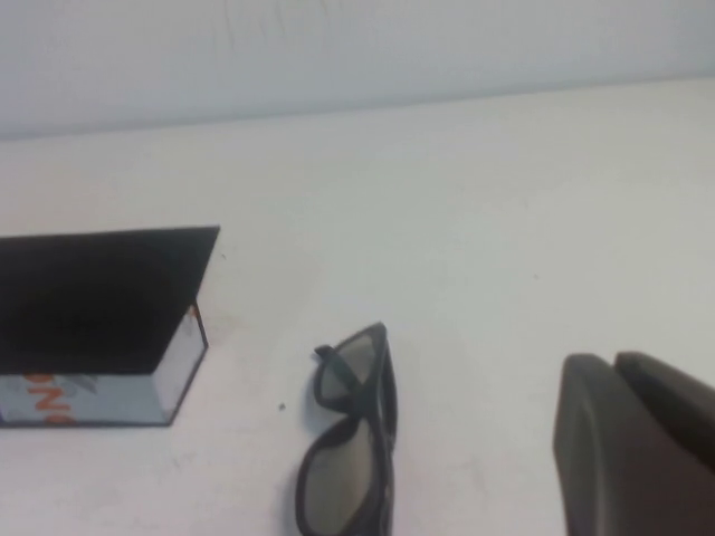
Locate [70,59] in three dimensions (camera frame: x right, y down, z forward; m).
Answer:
(-0.304, -0.239, 0.732)

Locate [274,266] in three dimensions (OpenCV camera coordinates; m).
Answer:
(-0.058, -0.012, 0.484)

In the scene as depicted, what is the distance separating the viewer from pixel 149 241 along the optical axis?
0.430 metres

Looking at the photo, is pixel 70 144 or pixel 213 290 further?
pixel 70 144

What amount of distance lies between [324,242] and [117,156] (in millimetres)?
323

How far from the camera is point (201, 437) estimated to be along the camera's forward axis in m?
0.347

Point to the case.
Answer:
(102,303)

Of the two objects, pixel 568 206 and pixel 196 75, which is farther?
pixel 196 75

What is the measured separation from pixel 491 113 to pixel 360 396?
457 millimetres

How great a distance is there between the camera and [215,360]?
39.9 centimetres

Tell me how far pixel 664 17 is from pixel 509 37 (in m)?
0.154

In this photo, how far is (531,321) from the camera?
395 mm

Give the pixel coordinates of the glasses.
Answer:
[352,448]

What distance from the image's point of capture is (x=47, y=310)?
384 millimetres

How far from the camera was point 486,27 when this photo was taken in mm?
704

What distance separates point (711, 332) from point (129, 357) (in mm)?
307

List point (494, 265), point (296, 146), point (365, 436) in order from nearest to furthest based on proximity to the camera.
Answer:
point (365, 436) → point (494, 265) → point (296, 146)

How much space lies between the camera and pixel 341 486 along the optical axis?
0.296m

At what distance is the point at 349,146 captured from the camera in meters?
0.669
